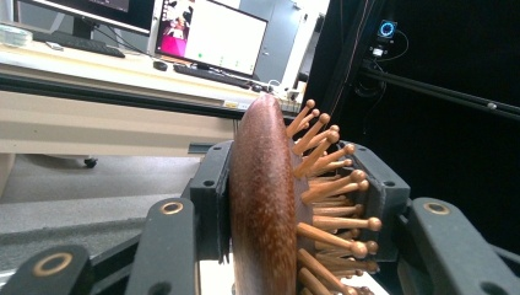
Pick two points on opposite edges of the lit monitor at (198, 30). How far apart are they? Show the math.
Physical span ≈ 61.1 cm
Edges: (161, 21), (260, 47)
Apparent span = √((260 - 161)² + (47 - 21)²) = 102 px
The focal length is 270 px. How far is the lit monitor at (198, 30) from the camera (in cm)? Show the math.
Distance = focal length · physical span / apparent span = 270 · 61.1 / 102 = 161.7 cm
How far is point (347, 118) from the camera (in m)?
1.412
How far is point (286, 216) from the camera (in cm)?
7.0
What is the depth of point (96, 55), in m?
1.163
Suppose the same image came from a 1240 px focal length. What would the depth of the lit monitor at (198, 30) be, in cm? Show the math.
Distance = focal length · physical span / apparent span = 1240 · 61.1 / 102 = 742.8 cm
